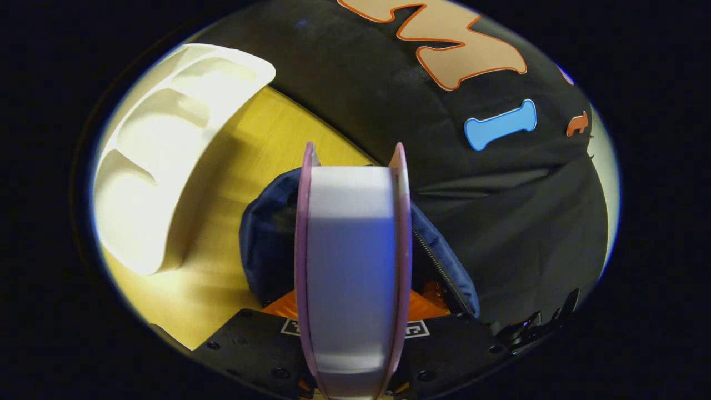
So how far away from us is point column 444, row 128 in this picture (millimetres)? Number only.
376
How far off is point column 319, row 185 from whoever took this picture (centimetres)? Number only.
7.9
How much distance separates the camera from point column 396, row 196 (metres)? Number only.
0.079
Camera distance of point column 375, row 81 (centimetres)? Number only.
30.2
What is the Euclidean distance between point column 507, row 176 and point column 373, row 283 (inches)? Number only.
19.8
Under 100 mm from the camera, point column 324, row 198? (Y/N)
Y
